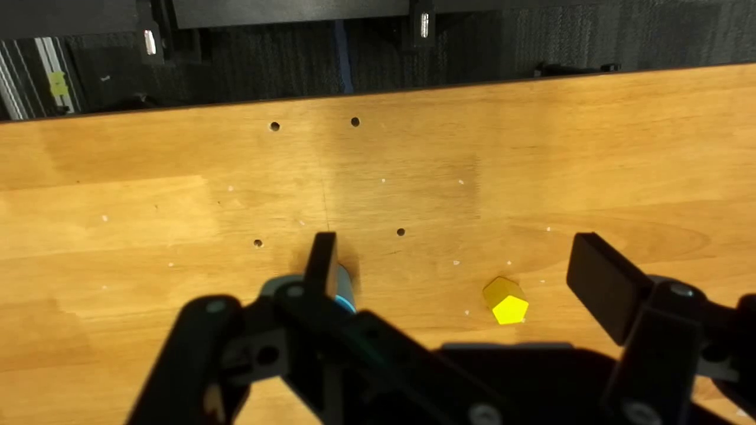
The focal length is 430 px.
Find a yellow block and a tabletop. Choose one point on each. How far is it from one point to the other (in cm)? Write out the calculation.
Yellow block: pixel (506, 303), depth ≈ 50.1 cm
Tabletop: pixel (177, 225), depth ≈ 48.1 cm
Difference across the image ≈ 38.2 cm
Depth difference = 50.1 − 48.1 = 2.0 cm
Straight-line distance = √(difference across the image² + depth difference²) = √(38.2² + 2.0²) = 38.3 cm
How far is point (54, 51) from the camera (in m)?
1.107
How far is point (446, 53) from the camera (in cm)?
123.9
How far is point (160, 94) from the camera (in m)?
1.249
